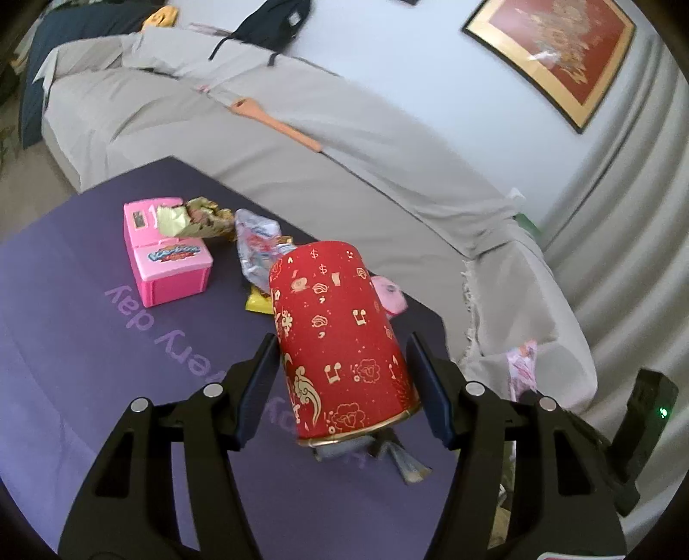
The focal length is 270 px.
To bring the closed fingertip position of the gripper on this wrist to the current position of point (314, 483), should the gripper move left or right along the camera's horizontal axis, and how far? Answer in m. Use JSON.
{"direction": "left", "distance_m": 0.022}

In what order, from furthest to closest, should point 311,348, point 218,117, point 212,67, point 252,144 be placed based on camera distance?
point 212,67
point 218,117
point 252,144
point 311,348

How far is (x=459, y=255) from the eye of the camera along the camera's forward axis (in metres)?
0.859

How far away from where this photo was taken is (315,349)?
0.100 metres

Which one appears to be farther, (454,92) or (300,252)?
(454,92)

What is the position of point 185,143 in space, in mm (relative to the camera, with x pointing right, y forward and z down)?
(-387, 511, -327)

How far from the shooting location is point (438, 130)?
948mm

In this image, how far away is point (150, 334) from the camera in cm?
18.3

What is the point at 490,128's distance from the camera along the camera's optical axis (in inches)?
34.21

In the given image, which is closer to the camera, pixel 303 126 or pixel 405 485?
pixel 405 485

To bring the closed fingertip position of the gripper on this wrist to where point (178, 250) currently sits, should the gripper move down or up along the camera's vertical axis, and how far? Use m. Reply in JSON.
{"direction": "up", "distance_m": 0.057}

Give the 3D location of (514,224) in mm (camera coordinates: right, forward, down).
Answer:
(629, 803, -185)

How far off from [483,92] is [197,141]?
108.4cm

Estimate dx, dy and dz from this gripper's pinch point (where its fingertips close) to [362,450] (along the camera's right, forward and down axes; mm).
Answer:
(20, 81, 132)

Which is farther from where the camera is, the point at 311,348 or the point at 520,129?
the point at 520,129

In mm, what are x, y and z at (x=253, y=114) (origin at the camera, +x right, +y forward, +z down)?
(-328, 819, -600)

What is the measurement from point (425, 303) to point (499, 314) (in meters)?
0.212

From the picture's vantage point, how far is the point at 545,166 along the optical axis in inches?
33.54

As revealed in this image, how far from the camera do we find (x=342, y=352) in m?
0.098

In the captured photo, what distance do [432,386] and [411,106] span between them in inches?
45.60

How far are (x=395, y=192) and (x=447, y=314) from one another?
500mm

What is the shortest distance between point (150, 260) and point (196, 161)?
0.398 metres

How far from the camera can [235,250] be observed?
312 mm

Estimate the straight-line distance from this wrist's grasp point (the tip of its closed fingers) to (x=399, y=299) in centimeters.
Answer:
24.1

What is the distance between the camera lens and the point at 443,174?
0.832 metres

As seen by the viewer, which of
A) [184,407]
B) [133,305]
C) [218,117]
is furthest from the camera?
[218,117]
